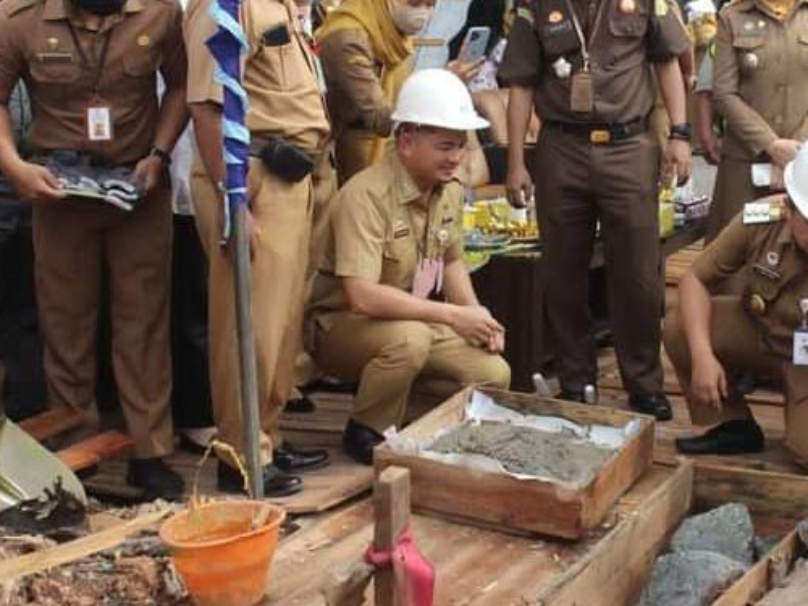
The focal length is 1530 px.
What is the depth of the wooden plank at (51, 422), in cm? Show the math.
Edge pixels: (28, 433), (78, 412)
Physical size ≈ 16.7 cm
Apparent size = √((78 − 28)² + (433 − 412)²) = 54 px
Distance = focal length × physical size / apparent size = 1530 × 16.7 / 54 = 473.2 cm
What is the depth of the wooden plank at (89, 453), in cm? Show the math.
Edge pixels: (63, 462), (127, 435)
Physical size ≈ 21.0 cm
Apparent size = √((127 − 63)² + (462 − 435)²) = 69 px
Distance = focal length × physical size / apparent size = 1530 × 21.0 / 69 = 465.7 cm
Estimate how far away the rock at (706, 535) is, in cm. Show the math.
Edge pixels: (669, 540), (755, 540)
Physical size ≈ 23.9 cm
Apparent size = 755 − 669 = 86 px
Distance = focal length × physical size / apparent size = 1530 × 23.9 / 86 = 425.2 cm
